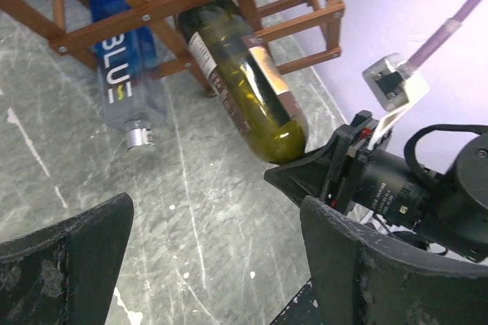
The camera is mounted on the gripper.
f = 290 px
Query: I need to center on the rack seen at [69, 43]. Shift left or right?
Result: Left.
Query: How long is a straight line from the fingertips to the bottle seen at [229, 52]?
Result: 8.6 inches.
Query: how far in front of the tool tip is the rack seen at [69, 43], along the approach
Result: 9.0 inches.
